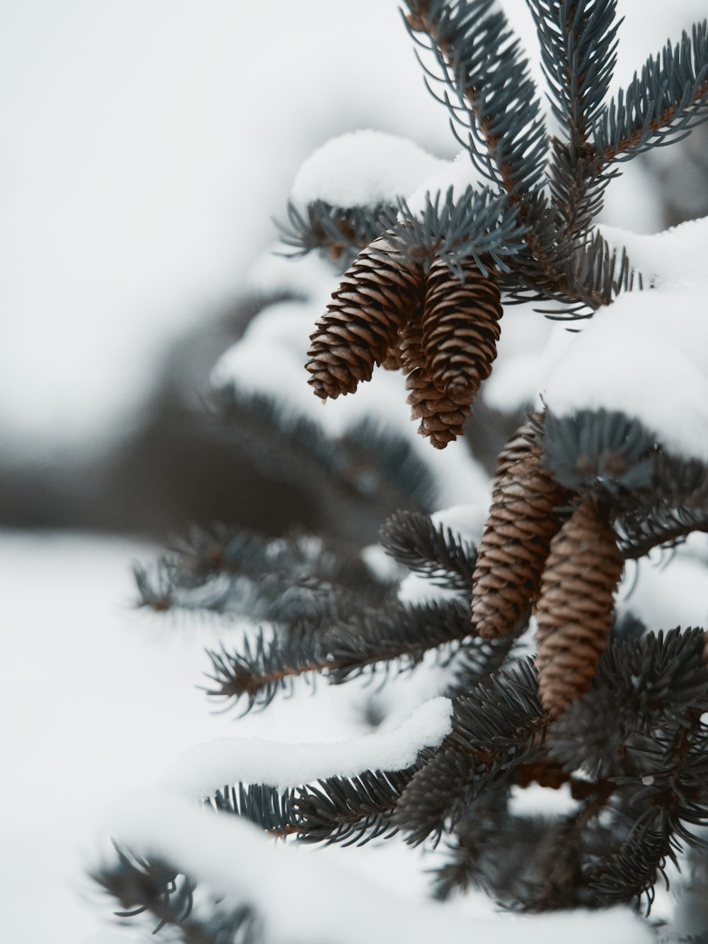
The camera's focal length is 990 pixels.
### In the actual world, pixel x=666, y=421 is how far from the hanging pine cone at x=576, y=606? A rough figure will do.
3 inches

### Guess how far the hanging pine cone at x=576, y=606 is from the lens. A rough figure will do.
13 inches

### Pixel x=376, y=179 nearer to the lens than pixel x=664, y=430? True or false?
false

### Guess how far pixel x=631, y=416 is from the lens. A rough figure will do.
13 inches

### how far apart pixel x=376, y=179 and pixel x=631, y=416
A rough figure will do.
8 inches

### Would pixel x=666, y=421 be more than 8.9 inches from the camera in this shot? True or false?
true

